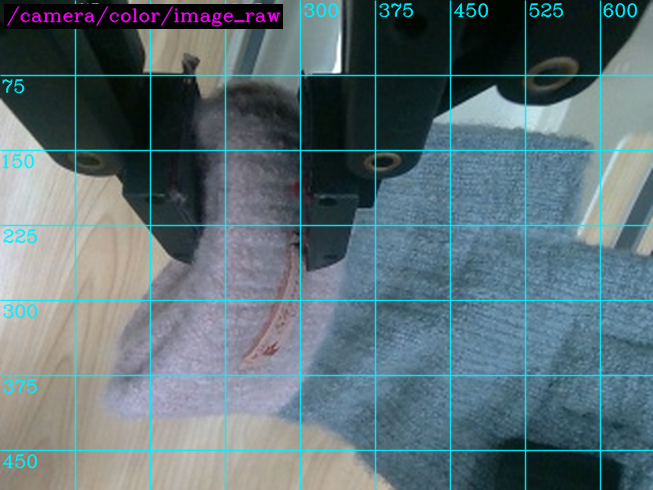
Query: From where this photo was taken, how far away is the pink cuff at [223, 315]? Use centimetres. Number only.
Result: 9.4
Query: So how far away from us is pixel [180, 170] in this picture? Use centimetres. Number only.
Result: 7.3
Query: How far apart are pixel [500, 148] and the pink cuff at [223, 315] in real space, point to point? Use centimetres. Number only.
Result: 7.6
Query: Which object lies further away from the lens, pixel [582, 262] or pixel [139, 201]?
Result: pixel [582, 262]
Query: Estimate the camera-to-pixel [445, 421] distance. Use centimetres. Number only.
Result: 11.5
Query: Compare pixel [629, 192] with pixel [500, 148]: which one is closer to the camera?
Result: pixel [500, 148]
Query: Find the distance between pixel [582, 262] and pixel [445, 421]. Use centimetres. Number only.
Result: 5.1
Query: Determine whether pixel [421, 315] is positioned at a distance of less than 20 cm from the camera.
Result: Yes.
